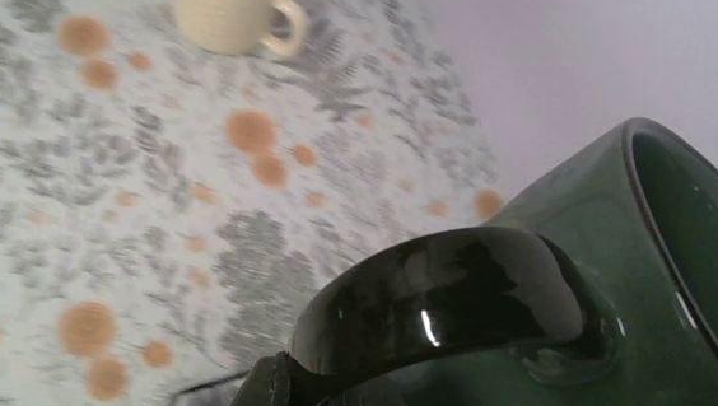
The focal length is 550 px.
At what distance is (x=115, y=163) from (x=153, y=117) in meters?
0.056

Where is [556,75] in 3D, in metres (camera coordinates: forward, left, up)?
(0.527, -0.184, 0.120)

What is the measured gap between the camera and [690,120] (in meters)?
0.434

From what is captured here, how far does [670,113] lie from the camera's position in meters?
0.446

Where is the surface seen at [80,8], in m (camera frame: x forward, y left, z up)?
(0.474, 0.255, 0.178)

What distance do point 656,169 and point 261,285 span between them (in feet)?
1.239

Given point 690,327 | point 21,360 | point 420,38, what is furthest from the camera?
point 420,38

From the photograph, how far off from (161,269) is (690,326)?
0.412 metres

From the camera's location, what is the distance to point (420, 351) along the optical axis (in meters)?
0.079

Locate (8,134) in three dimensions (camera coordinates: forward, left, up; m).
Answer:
(0.412, 0.282, 0.055)

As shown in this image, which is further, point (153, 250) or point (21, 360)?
point (153, 250)

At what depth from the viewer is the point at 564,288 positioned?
84mm

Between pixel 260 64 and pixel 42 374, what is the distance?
1.092ft

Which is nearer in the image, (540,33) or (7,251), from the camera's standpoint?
(7,251)

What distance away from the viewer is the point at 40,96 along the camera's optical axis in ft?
1.421

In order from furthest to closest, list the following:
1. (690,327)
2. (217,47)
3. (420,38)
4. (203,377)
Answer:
(420,38) > (217,47) > (203,377) > (690,327)

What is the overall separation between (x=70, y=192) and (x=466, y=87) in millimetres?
431

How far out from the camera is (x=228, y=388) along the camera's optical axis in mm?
421

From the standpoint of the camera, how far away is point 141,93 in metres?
0.472

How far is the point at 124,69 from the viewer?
1.549 feet

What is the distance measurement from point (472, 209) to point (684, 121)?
8.10 inches

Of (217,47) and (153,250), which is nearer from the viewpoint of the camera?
(153,250)

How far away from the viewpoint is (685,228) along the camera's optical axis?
132 millimetres
